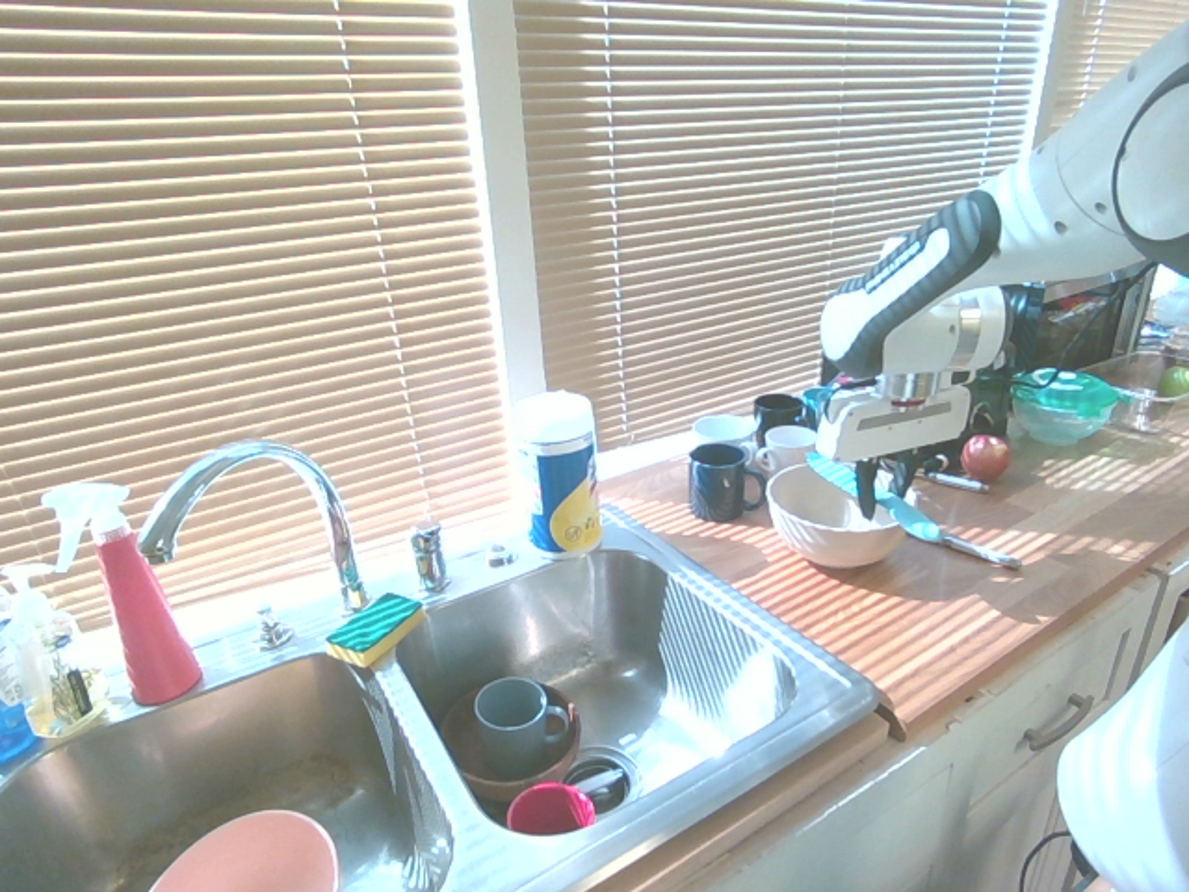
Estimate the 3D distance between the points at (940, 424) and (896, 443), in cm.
6.6
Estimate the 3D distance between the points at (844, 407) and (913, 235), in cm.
25.8
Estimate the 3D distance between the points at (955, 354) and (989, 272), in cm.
16.8
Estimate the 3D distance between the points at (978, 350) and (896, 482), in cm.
26.4
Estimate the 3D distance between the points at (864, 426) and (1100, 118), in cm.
43.4
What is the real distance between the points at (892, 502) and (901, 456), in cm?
6.8
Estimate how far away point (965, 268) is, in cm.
55.0
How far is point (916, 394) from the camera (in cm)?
81.3
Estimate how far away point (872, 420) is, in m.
0.84
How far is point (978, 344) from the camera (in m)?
0.69
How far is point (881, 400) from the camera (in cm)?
83.2
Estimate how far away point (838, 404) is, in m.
0.83
